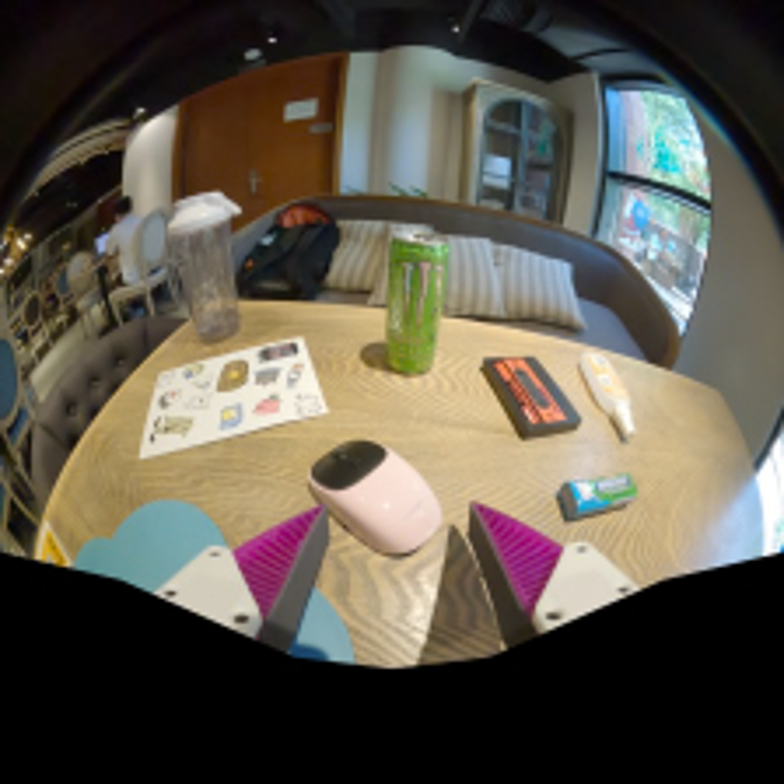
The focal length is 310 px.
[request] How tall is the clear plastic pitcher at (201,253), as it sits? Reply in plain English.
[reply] The clear plastic pitcher at (201,253) stands 20.2 centimeters high.
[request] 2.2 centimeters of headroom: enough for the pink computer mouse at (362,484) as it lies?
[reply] no
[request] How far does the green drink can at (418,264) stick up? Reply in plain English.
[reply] The green drink can at (418,264) stands 14.8 centimeters high.
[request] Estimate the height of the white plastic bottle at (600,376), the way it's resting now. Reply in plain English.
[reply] The white plastic bottle at (600,376) stands 2.3 centimeters high.
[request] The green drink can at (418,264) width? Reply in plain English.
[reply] The breadth of the green drink can at (418,264) is about 5.2 centimeters.
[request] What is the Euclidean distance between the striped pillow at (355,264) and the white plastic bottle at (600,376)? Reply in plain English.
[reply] The straight-line distance between the striped pillow at (355,264) and the white plastic bottle at (600,376) is 98.1 centimeters.
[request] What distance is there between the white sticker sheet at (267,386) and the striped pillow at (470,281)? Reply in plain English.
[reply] The real-world distance between the white sticker sheet at (267,386) and the striped pillow at (470,281) is approximately 87.8 centimeters.
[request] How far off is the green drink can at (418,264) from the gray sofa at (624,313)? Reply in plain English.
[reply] The 3D distance between the gray sofa at (624,313) and the green drink can at (418,264) comes to 125.4 centimeters.
